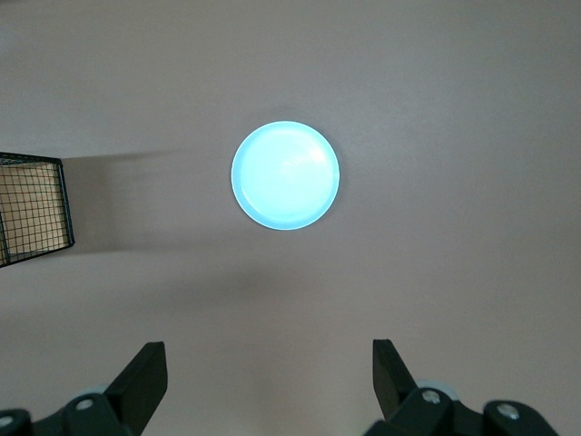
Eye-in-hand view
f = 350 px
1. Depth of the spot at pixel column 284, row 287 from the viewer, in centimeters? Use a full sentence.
The z-distance from the camera to the spot at pixel column 284, row 287 is 62.9 cm.
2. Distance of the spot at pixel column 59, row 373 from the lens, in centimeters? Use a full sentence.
From the lens, the spot at pixel column 59, row 373 is about 65.8 cm away.
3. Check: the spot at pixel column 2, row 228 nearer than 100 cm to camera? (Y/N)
Y
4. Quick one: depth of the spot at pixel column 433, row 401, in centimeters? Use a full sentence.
The range from the camera to the spot at pixel column 433, row 401 is 10.1 cm.
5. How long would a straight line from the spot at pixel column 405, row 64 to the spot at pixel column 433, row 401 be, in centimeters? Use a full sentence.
The spot at pixel column 405, row 64 and the spot at pixel column 433, row 401 sit about 58.8 cm from each other.
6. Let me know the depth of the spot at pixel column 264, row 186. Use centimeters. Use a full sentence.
The spot at pixel column 264, row 186 appears at a camera distance of 60.5 cm.
